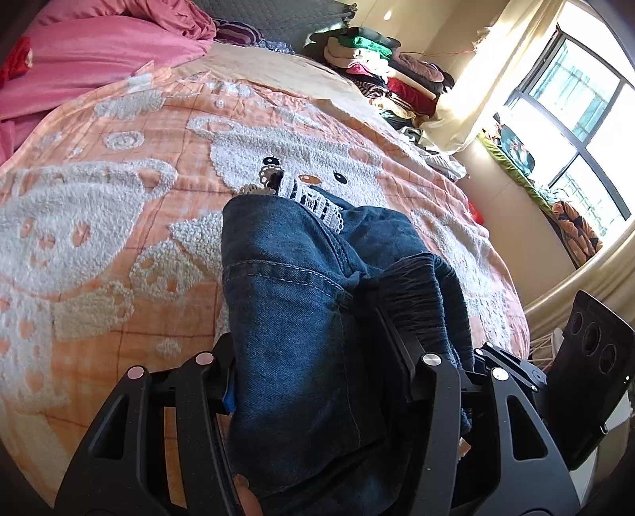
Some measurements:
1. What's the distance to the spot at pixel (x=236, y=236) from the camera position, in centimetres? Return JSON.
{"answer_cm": 10.0}
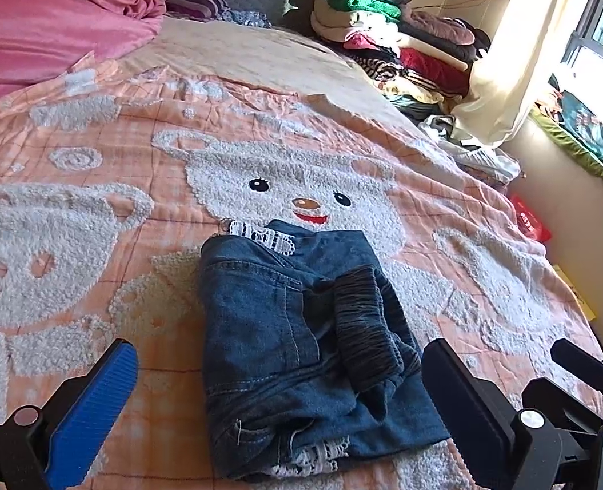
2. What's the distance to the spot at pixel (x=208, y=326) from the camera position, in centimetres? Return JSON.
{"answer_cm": 21.7}
